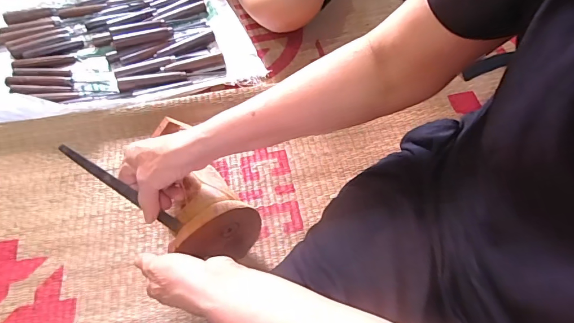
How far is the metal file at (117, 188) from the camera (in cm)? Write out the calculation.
Endpoints: (61, 145), (179, 228)
Real span ≈ 16.4 cm
Span in the image = sqrt((179 - 61)^2 + (228 - 145)^2) = 144 px
Focal length ≈ 380 px
Distance = focal length * real span / span in the image = 380 * 16.4 / 144 = 43.3 cm
